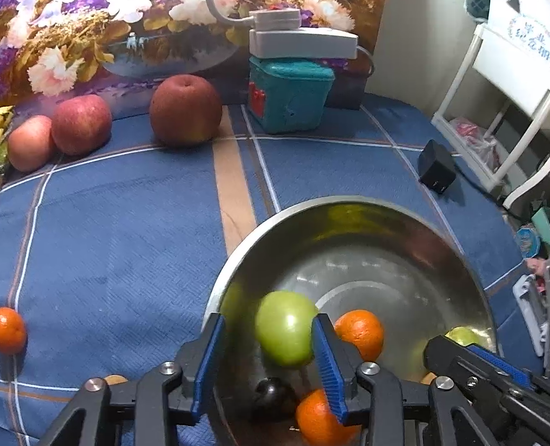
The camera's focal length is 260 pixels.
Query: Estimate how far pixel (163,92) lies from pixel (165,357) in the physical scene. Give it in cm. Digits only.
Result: 22.7
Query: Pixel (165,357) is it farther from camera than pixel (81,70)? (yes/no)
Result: no
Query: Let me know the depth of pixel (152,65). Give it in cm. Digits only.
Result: 24.6
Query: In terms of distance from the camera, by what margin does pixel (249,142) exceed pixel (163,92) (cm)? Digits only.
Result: 5.8
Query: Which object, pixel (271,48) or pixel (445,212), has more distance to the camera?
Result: pixel (445,212)
